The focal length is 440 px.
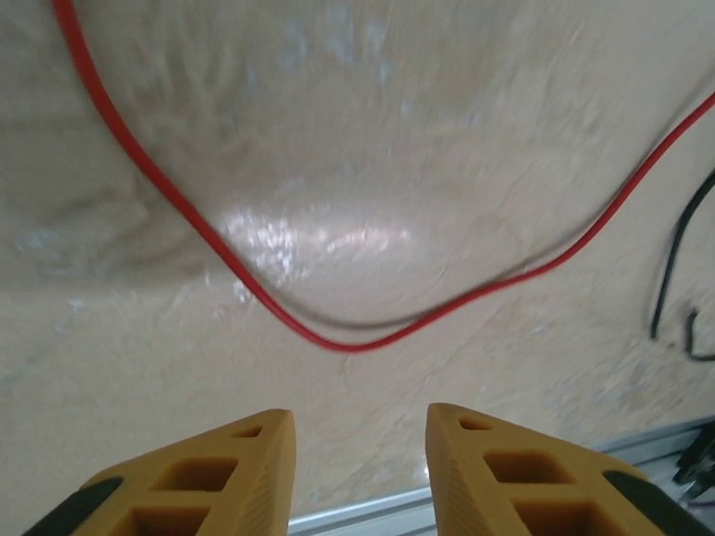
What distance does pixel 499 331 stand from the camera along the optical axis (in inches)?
7.13

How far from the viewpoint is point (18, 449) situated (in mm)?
123

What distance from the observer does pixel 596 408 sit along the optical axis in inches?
10.05

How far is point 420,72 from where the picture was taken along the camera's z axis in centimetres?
11.2

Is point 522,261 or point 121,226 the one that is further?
point 522,261

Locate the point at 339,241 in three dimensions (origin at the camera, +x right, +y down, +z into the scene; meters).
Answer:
(-0.004, -0.007, 0.129)

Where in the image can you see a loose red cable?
(335, 344)

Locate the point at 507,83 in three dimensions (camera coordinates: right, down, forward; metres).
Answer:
(0.044, -0.052, 0.124)

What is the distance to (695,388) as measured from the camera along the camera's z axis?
302 millimetres

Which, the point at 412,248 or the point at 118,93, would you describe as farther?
the point at 412,248

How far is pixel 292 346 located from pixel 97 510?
87 mm

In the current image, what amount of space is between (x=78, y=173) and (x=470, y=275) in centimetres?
12.3

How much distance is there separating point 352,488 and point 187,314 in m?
0.13

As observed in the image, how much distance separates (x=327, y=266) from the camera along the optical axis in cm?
13.2

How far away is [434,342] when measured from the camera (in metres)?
0.17

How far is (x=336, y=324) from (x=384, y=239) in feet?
0.11

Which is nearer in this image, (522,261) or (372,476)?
(522,261)

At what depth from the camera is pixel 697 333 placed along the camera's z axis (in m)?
0.26
